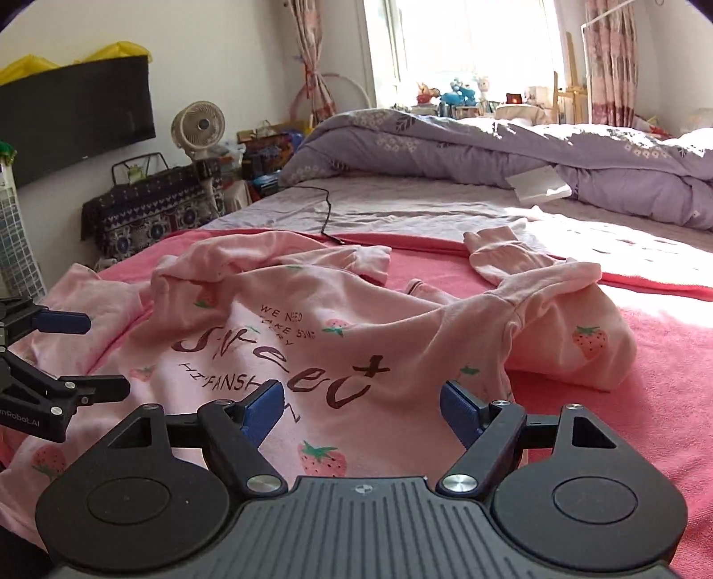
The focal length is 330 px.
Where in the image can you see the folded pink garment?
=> (x=89, y=294)
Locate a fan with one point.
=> (x=198, y=127)
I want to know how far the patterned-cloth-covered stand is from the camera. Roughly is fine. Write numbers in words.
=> One thousand three hundred six millimetres
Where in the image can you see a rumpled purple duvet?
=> (x=535, y=147)
